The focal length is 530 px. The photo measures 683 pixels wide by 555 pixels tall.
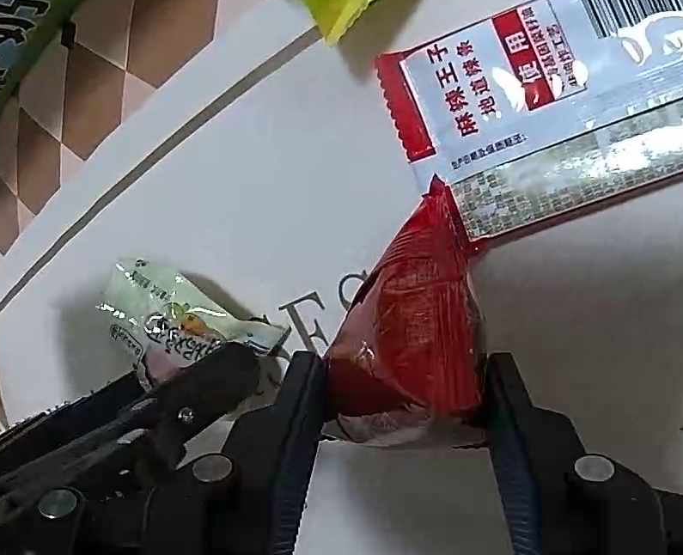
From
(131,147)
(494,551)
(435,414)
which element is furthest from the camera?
(131,147)

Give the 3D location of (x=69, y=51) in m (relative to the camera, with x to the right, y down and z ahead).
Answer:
(-0.129, -0.100, 0.206)

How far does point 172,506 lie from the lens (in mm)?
70

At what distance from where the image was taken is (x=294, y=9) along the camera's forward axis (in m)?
0.152

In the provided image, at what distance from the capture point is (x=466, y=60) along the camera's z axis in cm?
13.0

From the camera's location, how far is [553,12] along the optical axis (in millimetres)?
116

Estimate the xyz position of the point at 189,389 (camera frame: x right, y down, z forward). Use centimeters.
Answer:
(-4.0, 3.0, 13.4)

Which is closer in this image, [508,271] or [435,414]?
[435,414]

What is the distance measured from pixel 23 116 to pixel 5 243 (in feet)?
0.268

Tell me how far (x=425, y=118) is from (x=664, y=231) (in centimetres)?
7.2

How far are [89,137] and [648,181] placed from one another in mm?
216

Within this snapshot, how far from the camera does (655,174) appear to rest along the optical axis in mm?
115

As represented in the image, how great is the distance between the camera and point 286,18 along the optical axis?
0.153 metres

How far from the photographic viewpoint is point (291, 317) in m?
0.183

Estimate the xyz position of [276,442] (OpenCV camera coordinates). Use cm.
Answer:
(-1.1, 2.8, 8.7)

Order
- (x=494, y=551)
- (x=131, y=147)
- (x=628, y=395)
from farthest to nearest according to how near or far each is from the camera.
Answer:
(x=131, y=147) > (x=494, y=551) > (x=628, y=395)

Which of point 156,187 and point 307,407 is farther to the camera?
point 156,187

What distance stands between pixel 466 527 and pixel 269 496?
12.7 centimetres

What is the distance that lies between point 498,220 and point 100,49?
17.8 centimetres

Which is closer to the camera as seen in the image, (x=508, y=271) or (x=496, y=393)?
(x=496, y=393)

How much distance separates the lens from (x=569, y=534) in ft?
0.210

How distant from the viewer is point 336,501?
19.8cm

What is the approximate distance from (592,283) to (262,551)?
108 millimetres
